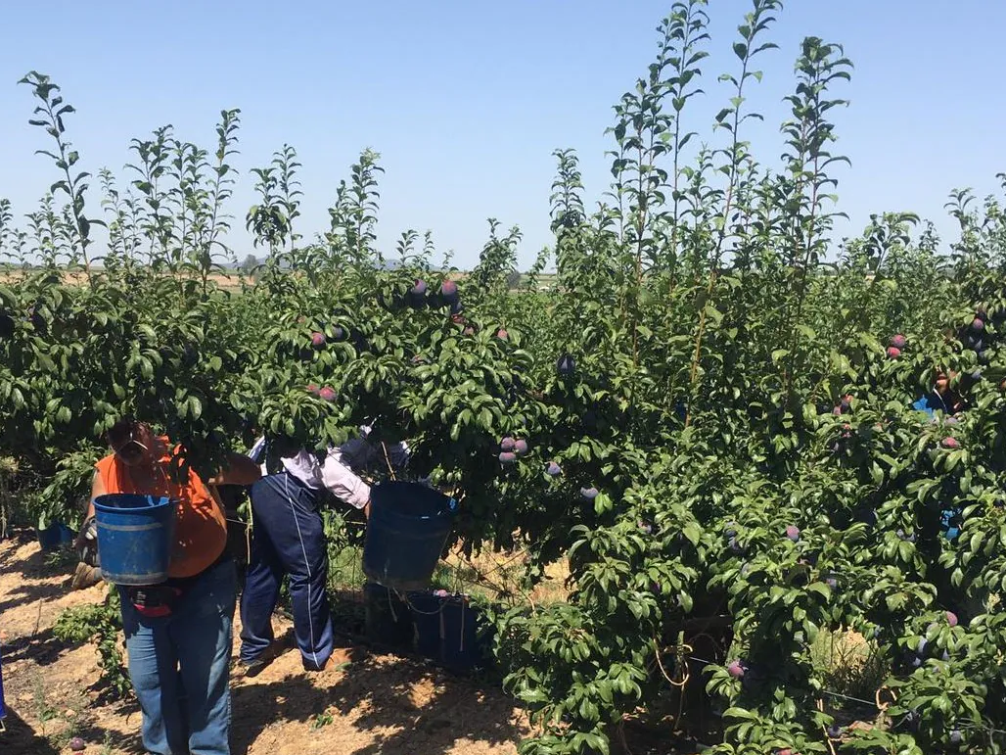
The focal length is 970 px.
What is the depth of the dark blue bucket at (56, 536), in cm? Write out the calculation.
Edges: (37, 535), (76, 535)
True size ~ 32.4 cm
Size in pixels = 76 - 37 = 39 px
Distance = focal length * true size / size in pixels = 970 * 32.4 / 39 = 805.8 cm
